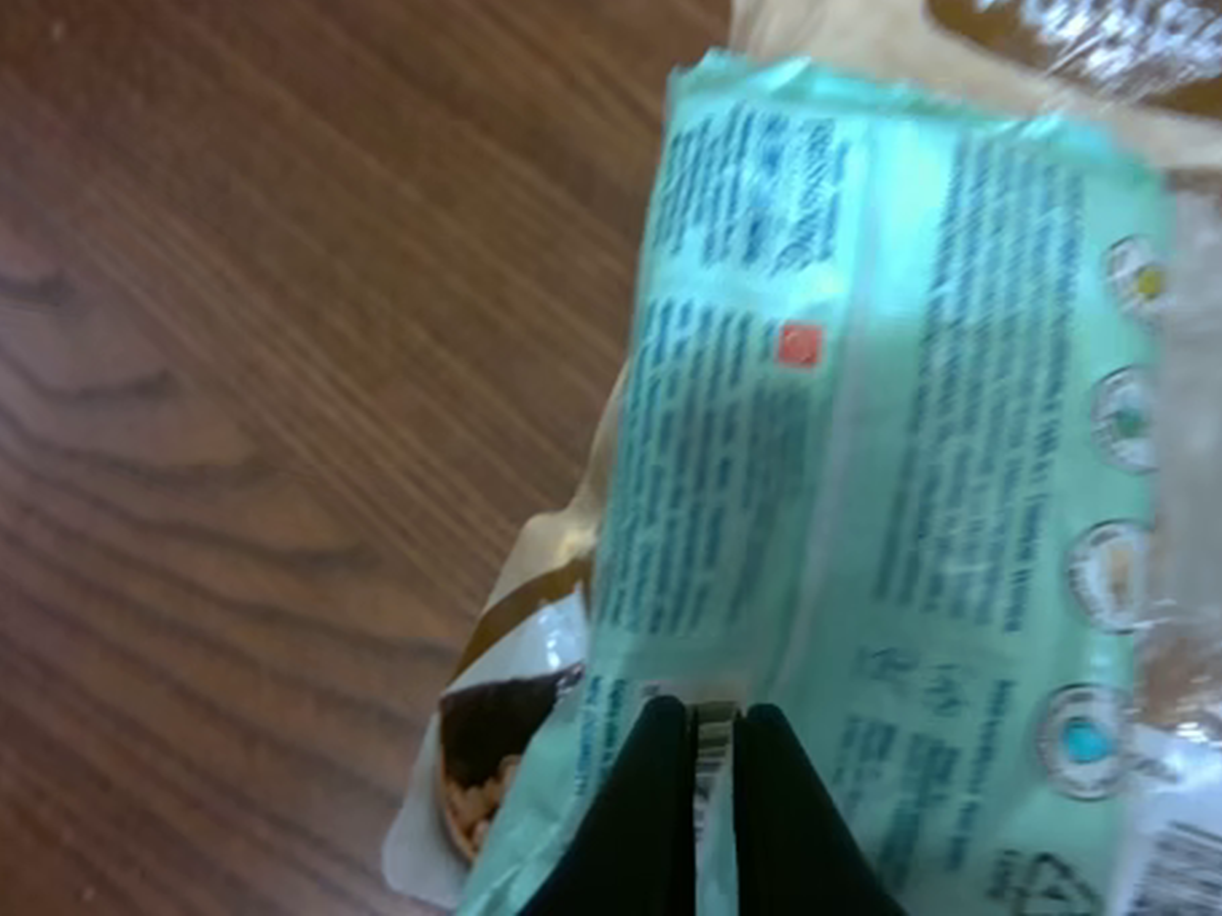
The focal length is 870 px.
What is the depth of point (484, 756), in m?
0.131
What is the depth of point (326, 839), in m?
0.173
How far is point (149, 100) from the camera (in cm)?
20.2
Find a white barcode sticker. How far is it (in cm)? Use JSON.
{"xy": [1220, 809], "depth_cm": 11.9}
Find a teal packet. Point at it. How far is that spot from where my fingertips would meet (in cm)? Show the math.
Where the fingertips would meet: pixel (737, 748), depth ≈ 9.5 cm
Teal packet: pixel (882, 514), depth ≈ 10.3 cm
Forward = object depth - fingertip depth = 10.3 - 9.5 = 0.8 cm
Right of the fingertips ≈ 1.7 cm
Down from the fingertips ≈ -2.5 cm
Straight-line distance = √(forward² + right² + down²) = √(0.8² + 1.7² + (-2.5)²) = 3.1 cm
